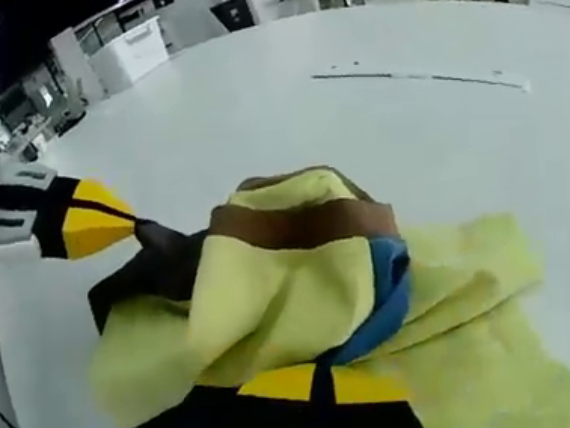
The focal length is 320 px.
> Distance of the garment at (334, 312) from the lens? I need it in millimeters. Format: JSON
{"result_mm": 124}
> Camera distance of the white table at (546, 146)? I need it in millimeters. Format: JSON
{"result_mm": 193}
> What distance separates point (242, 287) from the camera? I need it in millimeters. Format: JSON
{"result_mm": 135}
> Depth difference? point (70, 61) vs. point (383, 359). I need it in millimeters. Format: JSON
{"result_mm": 4086}
